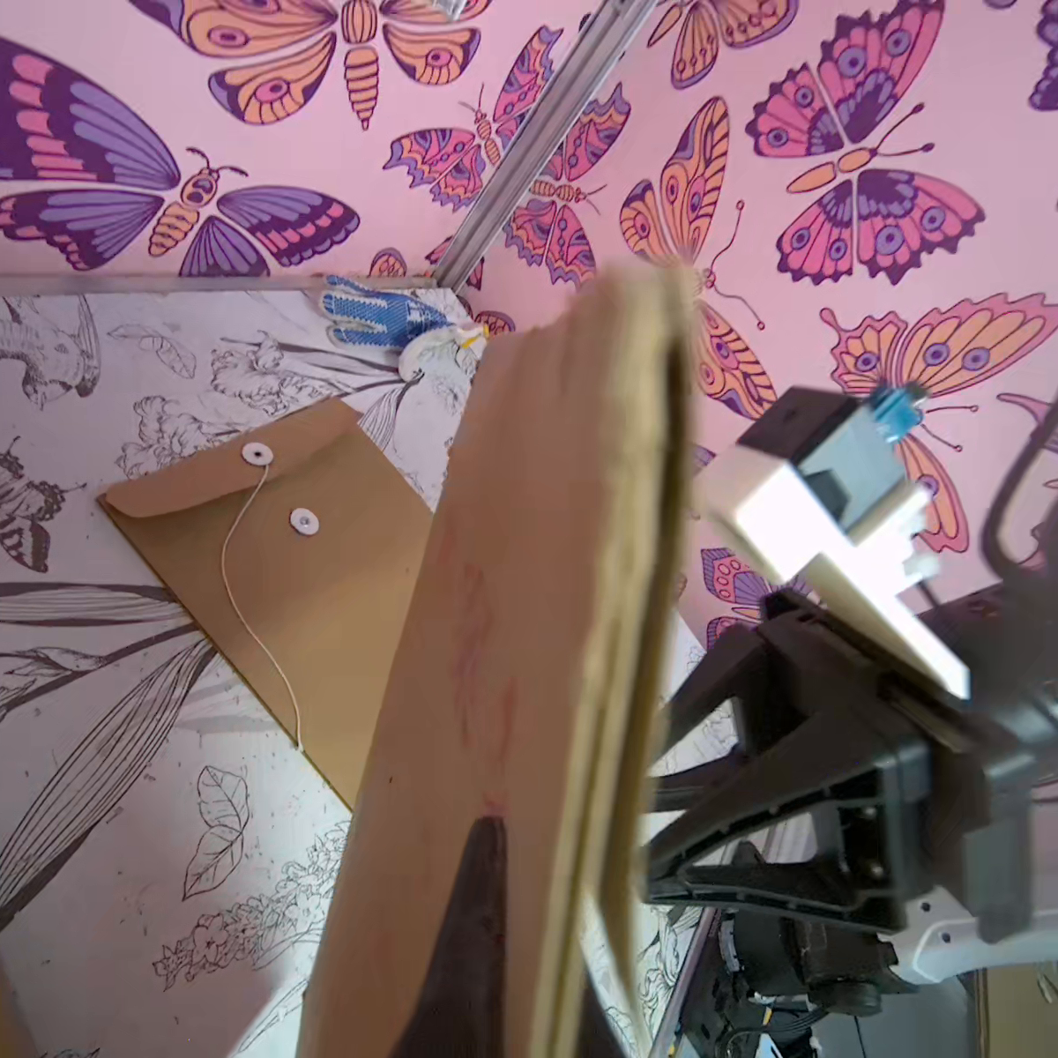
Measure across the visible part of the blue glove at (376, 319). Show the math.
Physical span ≈ 12.6 cm
Edges: (321, 305), (425, 332)
Span in the image = √((425 - 321)² + (332 - 305)²) = 107 px
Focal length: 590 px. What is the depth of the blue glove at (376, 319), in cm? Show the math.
Distance from the camera = focal length · physical span / span in the image = 590 · 12.6 / 107 = 69.5 cm
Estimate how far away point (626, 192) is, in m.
0.714
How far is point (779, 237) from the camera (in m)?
0.637
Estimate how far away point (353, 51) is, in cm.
50.6
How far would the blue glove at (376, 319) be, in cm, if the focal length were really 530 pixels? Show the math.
Distance from the camera = focal length · physical span / span in the image = 530 · 12.6 / 107 = 62.4 cm
